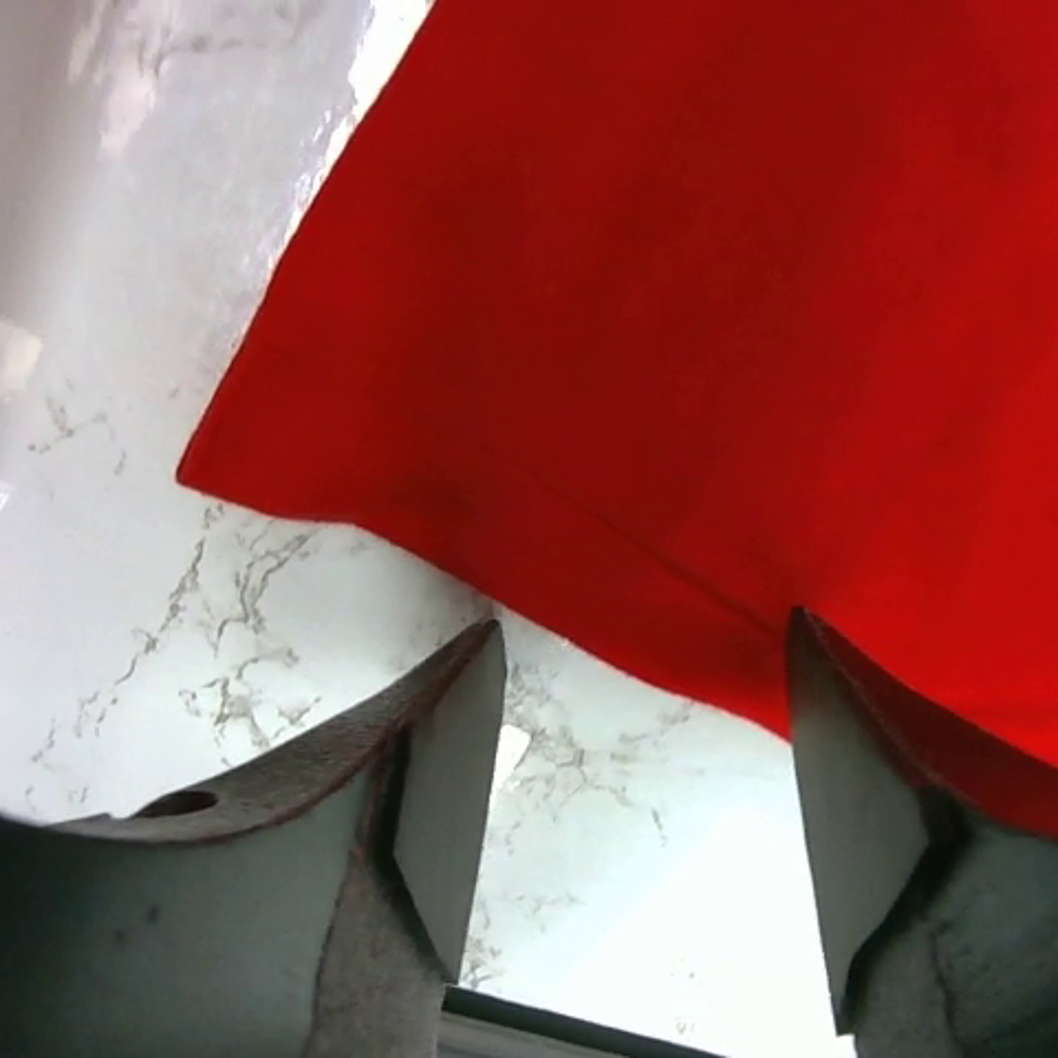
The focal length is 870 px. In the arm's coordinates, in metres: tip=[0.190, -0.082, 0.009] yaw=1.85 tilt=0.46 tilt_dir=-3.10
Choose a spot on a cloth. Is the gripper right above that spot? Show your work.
Cloth: pixel (913, 320)
Where the gripper would land: (637, 630)
Offset right in the picture ≈ 0.043 m
Offset up in the picture ≈ 0.053 m
Picture right, in the arm's axes = (cos(yaw), sin(yaw)) = (cos(1.85), sin(1.85)) = (-0.276, 0.961)
Picture up, in the arm's axes = (-sin(yaw), cos(yaw)) = (-0.961, -0.276)
Move = offset right × picture right + offset up × picture up = 0.043 × (-0.276, 0.961) + 0.053 × (-0.961, -0.276) = (-0.063, 0.027) m
New position = tip + move = (0.190, -0.082) + (-0.063, 0.027) = (0.127, -0.055) m
Distance to move = √((-0.063)² + 0.027²) = 0.069 m
Lined up (within 0.02 m)? 0.069 ≥ 0.02, so no
